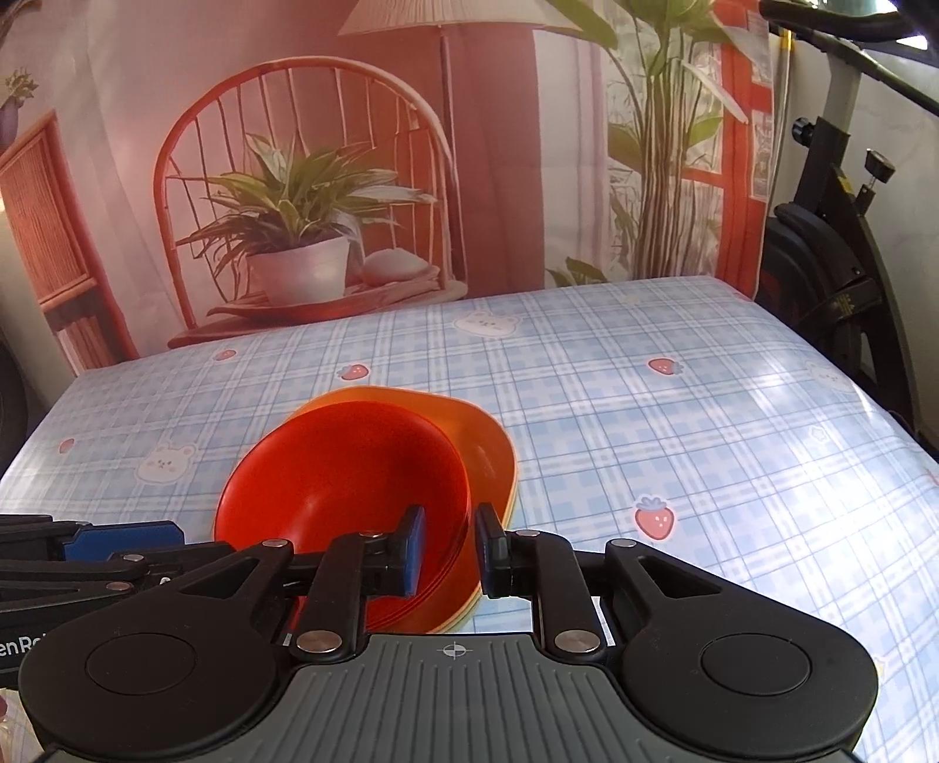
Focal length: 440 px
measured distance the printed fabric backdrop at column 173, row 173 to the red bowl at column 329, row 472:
20.2 inches
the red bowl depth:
7.5 inches
